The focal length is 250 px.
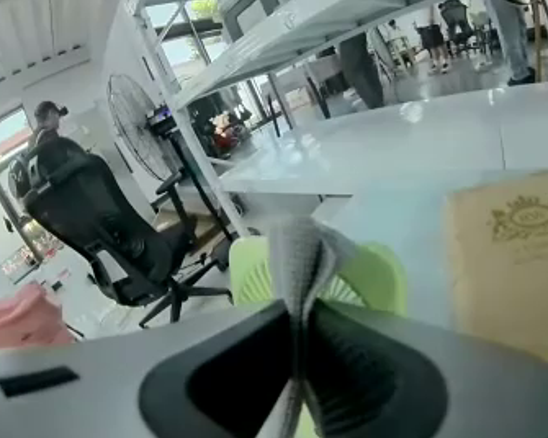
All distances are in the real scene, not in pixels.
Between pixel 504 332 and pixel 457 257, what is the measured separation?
0.283 ft

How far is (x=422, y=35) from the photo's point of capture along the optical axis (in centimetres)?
291.5

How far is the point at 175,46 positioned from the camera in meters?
3.800

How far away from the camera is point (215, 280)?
1688 mm

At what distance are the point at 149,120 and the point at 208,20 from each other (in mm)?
4477

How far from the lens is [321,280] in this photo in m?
0.102

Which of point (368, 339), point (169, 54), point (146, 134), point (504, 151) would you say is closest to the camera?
point (368, 339)

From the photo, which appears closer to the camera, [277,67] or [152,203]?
[277,67]

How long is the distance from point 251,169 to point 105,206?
0.625 meters

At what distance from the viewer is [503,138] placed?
36.3cm

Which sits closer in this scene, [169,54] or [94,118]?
[94,118]

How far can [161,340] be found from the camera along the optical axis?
0.248 ft

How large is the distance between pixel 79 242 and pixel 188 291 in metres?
0.648

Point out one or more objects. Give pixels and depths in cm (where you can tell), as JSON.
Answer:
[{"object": "fan", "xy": [375, 275]}, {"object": "grey cloth", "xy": [300, 262], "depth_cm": 10.3}]

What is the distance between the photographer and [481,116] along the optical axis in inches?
18.66

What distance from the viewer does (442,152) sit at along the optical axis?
435 mm

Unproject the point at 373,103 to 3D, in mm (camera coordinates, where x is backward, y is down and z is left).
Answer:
(-2103, -1116, -975)

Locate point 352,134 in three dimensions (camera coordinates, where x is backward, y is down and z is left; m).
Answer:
(-0.791, -0.290, -0.273)
